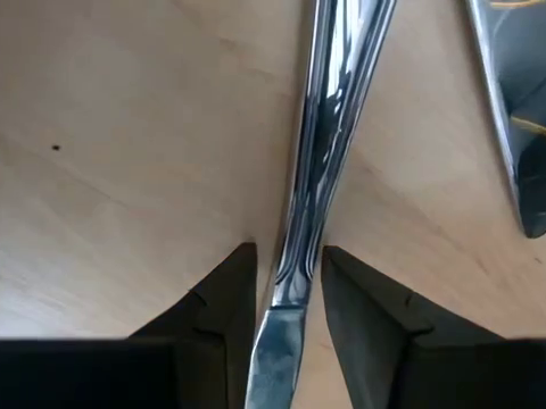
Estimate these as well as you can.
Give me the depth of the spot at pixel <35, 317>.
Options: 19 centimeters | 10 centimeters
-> 10 centimeters
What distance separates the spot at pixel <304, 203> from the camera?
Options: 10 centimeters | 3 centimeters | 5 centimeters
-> 10 centimeters
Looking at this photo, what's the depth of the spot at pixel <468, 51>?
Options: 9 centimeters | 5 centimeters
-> 9 centimeters
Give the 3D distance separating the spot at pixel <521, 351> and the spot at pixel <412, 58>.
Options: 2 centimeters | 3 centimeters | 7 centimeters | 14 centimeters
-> 7 centimeters
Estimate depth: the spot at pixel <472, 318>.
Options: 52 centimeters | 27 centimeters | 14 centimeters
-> 14 centimeters
